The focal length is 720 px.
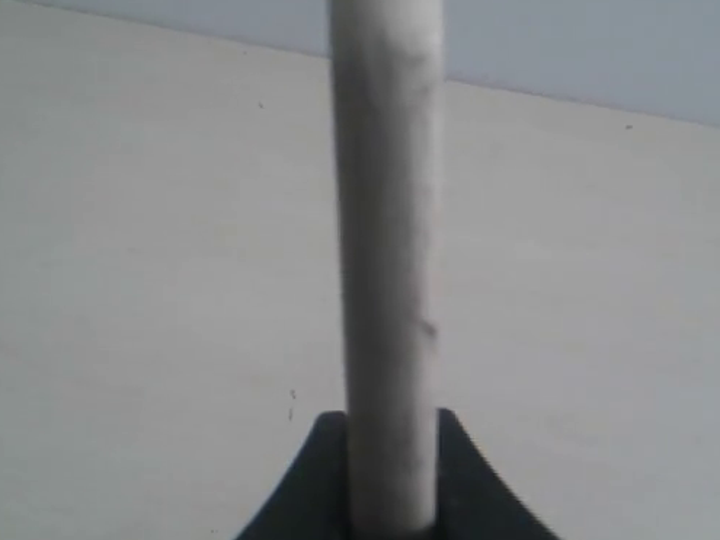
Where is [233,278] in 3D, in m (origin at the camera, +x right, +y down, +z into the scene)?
(-0.056, 0.004, 0.316)

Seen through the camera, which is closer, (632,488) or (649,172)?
(632,488)

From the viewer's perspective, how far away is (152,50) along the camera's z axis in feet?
1.483

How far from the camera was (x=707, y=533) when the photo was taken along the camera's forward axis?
0.852 feet

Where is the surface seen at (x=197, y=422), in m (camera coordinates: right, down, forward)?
(-0.058, 0.055, 0.259)

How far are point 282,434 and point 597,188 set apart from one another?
0.250 meters

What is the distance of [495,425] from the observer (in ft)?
0.916

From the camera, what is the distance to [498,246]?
36.1 centimetres

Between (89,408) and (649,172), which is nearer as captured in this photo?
(89,408)

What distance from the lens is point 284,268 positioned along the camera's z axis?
0.326 meters

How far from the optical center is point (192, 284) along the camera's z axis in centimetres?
31.0

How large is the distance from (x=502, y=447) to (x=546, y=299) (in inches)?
3.58

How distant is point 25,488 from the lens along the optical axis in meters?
0.233

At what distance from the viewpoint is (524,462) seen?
27.0cm

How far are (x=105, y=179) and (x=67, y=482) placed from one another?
16.5 cm

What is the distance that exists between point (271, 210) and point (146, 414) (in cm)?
13.0
